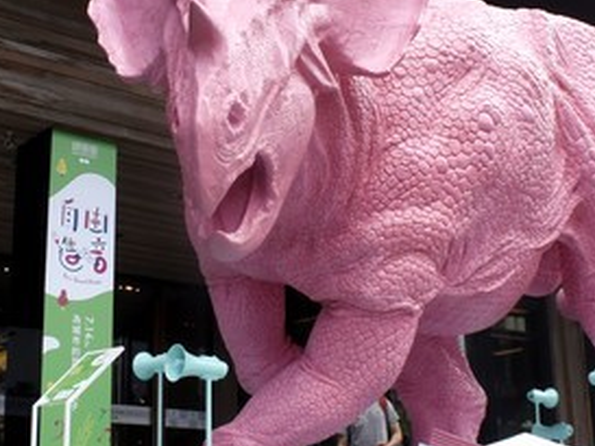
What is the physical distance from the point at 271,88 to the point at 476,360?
946 cm

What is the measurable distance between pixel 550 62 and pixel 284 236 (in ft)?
5.65

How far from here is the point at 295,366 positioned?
11.9ft

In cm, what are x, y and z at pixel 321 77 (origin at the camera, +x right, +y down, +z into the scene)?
(7, -44, 330)

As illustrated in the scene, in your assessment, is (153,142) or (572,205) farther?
(153,142)

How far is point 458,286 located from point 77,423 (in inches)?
143

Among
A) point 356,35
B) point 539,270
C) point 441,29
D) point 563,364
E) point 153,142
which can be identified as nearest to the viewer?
point 356,35

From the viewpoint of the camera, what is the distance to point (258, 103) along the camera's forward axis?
113 inches

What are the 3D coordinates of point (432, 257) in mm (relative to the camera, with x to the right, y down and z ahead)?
(467, 120, 3771)

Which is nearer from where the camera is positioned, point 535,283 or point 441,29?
point 441,29

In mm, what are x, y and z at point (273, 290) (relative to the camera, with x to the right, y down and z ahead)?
(-88, 248, 4018)

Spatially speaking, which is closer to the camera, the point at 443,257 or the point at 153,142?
the point at 443,257

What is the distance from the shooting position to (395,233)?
368cm

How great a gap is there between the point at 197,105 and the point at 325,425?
1.28 metres

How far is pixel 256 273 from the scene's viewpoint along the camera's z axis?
382 centimetres

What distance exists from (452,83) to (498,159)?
0.33 m

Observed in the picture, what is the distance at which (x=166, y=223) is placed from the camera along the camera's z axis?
10560 mm

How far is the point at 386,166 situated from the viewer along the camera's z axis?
12.2ft

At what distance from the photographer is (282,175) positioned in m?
3.00

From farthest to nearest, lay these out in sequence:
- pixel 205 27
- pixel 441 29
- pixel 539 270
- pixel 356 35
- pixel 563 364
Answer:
1. pixel 563 364
2. pixel 539 270
3. pixel 441 29
4. pixel 356 35
5. pixel 205 27

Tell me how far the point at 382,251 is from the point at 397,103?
548 mm

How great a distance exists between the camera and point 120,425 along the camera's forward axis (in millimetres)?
12157
